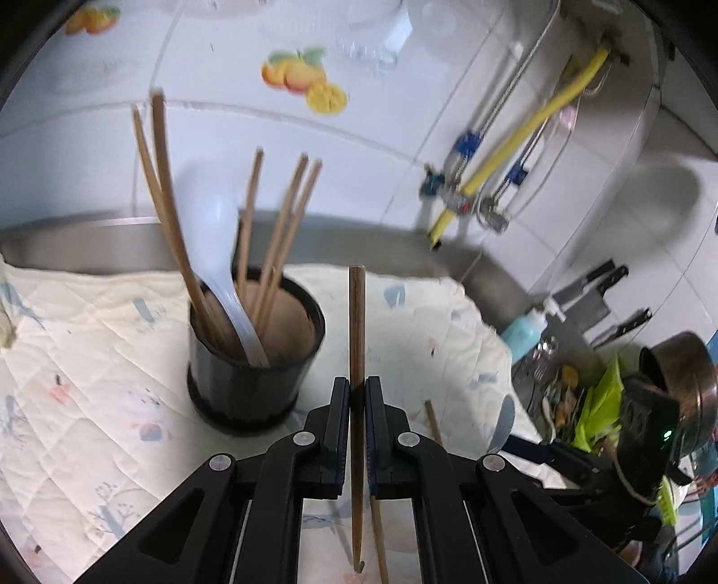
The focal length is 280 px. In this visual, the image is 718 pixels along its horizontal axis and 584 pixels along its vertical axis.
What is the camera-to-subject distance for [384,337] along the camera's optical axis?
390mm

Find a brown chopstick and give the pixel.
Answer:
(357, 315)

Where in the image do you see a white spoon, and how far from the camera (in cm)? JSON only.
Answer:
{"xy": [216, 234], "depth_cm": 17.6}

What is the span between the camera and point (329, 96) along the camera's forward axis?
21.7 centimetres

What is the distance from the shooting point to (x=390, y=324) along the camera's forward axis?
416mm

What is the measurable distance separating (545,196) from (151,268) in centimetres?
66.1

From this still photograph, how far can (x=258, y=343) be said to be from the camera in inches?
8.10

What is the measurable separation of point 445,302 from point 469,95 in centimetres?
37.5

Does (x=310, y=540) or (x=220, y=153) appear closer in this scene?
(x=310, y=540)

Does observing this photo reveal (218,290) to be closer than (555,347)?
Yes

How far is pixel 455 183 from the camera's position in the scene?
34.6 centimetres

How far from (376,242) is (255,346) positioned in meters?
0.249

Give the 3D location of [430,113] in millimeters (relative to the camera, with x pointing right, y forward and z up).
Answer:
(91, 279, 253)

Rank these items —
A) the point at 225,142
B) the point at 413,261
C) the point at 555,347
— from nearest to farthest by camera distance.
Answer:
the point at 225,142 → the point at 413,261 → the point at 555,347

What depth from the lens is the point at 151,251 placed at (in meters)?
0.217

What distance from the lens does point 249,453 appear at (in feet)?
0.684

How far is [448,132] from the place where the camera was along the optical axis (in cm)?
31.5

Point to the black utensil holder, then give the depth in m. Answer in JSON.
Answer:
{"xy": [251, 382], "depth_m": 0.164}

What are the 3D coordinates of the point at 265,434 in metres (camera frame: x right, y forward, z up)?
(-0.086, 0.228, -0.114)

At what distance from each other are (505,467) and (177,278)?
314 millimetres
